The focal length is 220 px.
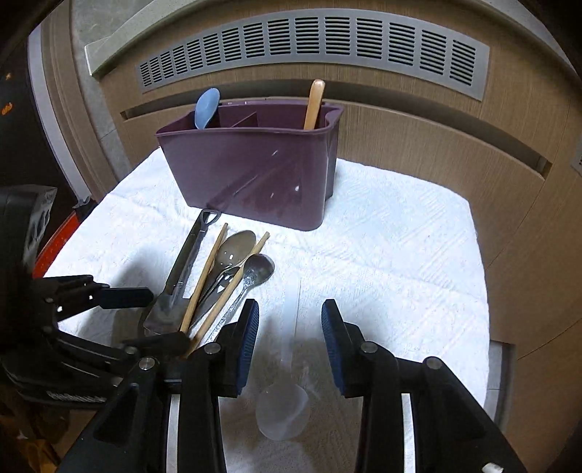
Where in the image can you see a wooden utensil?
[314, 104]

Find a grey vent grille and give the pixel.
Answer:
[313,40]

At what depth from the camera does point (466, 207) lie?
23.4 cm

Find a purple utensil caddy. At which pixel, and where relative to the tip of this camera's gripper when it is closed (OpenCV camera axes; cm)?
[255, 171], offset (-3.2, -10.1, 5.6)

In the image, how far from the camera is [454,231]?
209mm

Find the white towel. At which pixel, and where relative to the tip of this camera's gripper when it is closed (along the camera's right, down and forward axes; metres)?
(397, 262), offset (0.098, -0.021, 0.063)

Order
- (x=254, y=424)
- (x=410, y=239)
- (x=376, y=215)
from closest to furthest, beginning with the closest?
(x=254, y=424), (x=410, y=239), (x=376, y=215)

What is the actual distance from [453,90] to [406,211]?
16.8 centimetres

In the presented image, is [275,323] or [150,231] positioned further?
[150,231]

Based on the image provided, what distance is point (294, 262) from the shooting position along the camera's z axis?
20.2cm

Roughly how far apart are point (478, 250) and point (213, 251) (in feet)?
0.964

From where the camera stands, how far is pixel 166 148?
7.68 inches

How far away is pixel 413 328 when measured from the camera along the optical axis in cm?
15.2

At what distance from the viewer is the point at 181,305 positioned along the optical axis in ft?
0.583

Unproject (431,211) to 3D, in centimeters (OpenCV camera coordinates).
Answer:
(17.0, -4.2, 23.0)

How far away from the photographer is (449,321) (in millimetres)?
149

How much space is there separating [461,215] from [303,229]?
0.208 m

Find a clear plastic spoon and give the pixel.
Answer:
[286, 397]

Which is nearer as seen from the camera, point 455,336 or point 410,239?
point 455,336

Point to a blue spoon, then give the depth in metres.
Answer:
(206, 107), 0.215 metres

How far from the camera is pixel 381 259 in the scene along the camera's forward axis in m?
0.196

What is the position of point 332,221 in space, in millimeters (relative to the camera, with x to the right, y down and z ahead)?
(44, -26, 230)

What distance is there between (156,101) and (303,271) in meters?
0.462
